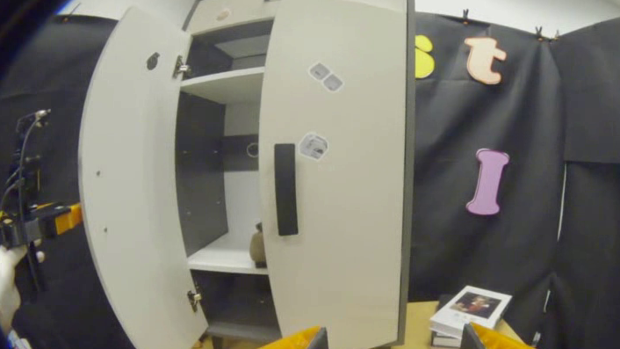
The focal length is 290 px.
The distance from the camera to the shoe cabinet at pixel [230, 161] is eighty-five centimetres.
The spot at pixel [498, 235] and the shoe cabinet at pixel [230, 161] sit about one hundred five centimetres from each other.
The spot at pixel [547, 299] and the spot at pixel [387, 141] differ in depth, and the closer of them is the spot at pixel [387, 141].
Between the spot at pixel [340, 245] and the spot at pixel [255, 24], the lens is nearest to the spot at pixel [340, 245].
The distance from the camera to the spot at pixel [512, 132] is ninety-four centimetres.
